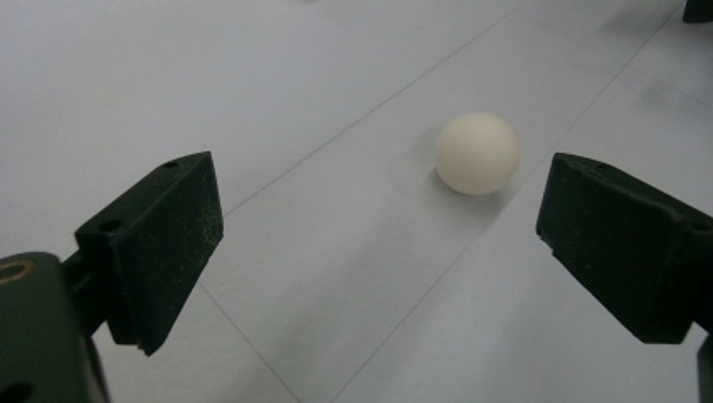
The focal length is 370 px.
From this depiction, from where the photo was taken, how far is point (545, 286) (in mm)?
165

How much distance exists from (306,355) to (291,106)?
139 mm

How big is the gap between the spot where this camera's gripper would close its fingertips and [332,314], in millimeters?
69

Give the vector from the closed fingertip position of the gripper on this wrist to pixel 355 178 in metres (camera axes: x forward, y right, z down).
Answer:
(0.083, -0.005, -0.007)

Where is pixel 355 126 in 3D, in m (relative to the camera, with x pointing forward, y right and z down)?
(0.210, 0.000, -0.043)

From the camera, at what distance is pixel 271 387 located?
5.33 inches

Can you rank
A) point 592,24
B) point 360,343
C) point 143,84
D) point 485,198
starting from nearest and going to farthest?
point 360,343 → point 485,198 → point 143,84 → point 592,24

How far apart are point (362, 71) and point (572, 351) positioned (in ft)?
0.630

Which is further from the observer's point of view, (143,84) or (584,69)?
(584,69)

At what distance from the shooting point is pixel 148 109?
206 mm

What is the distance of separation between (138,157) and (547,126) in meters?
0.233

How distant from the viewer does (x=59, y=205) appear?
16.9 cm

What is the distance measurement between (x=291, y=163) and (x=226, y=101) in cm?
6.1

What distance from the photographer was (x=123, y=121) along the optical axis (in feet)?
0.657

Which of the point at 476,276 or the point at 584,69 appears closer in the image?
the point at 476,276

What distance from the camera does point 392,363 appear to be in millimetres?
143

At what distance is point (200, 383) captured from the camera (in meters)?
0.134

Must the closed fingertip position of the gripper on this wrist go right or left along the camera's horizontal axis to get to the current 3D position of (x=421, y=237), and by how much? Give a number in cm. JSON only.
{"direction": "right", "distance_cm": 2.6}

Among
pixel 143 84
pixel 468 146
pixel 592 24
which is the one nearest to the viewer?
pixel 468 146

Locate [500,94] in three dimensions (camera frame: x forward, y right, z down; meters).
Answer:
(0.235, 0.093, -0.069)

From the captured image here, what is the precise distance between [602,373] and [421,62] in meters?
0.200

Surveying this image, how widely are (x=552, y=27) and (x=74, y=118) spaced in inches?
13.12

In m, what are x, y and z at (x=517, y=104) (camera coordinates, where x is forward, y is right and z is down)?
(0.232, 0.103, -0.062)

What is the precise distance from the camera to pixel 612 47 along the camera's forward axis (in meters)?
0.275

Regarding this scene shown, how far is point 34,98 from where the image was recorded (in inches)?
8.07

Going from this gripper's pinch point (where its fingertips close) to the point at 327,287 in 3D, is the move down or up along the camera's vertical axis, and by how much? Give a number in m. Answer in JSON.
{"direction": "down", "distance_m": 0.042}

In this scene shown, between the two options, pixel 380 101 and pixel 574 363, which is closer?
pixel 574 363
